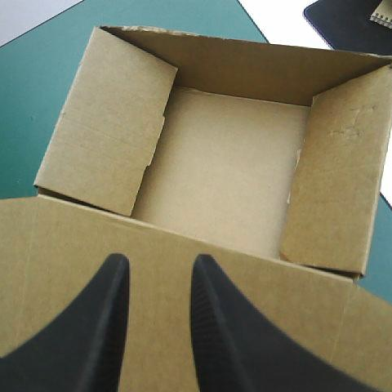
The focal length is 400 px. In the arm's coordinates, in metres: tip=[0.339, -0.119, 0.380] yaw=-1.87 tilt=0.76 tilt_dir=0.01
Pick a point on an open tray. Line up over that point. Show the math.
Open tray: at (229, 171)
Spot straight below the gripper: (236, 313)
Error right in the picture ≈ 0.000 m
Error up in the picture ≈ 0.145 m
Picture right, in the arm's axes = (cos(yaw), sin(yaw)) = (cos(-1.87), sin(-1.87)) = (-0.295, -0.956)
Picture up, in the arm's axes = (-sin(yaw), cos(yaw)) = (0.956, -0.295)
Move = error right × picture right + error up × picture up = 0.000 × (-0.295, -0.956) + 0.145 × (0.956, -0.295) = (0.139, -0.043) m
New position = tip + move = (0.339, -0.119) + (0.139, -0.043) = (0.478, -0.162) m
Length of the move = √(0.139² + (-0.043)²) = 0.145 m
Lined up to begin with (within 0.02 m)? 0.145 ≥ 0.02, so no
